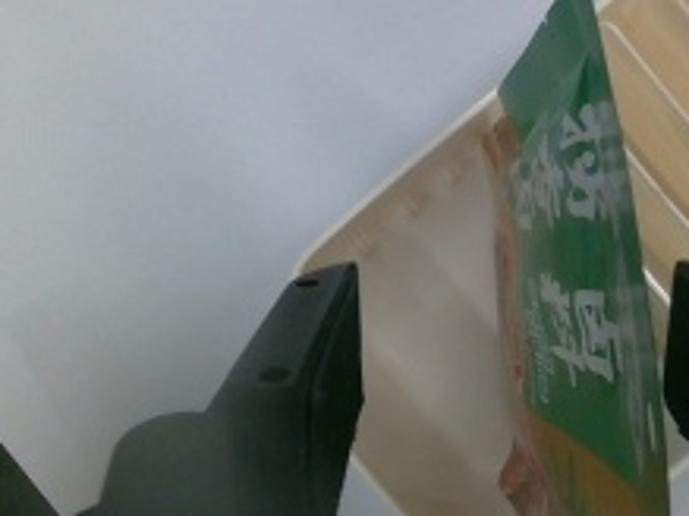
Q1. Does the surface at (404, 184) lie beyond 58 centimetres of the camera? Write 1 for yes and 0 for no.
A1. 0

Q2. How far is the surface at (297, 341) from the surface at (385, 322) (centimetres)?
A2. Looks like 24.1 centimetres.

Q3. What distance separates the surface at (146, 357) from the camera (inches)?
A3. About 13.7 inches from the camera.

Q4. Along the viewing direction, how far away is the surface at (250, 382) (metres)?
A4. 0.074 metres, roughly.

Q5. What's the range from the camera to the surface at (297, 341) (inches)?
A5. It's roughly 3.2 inches from the lens.

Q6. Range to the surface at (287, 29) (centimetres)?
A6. Approximately 32.9 centimetres.

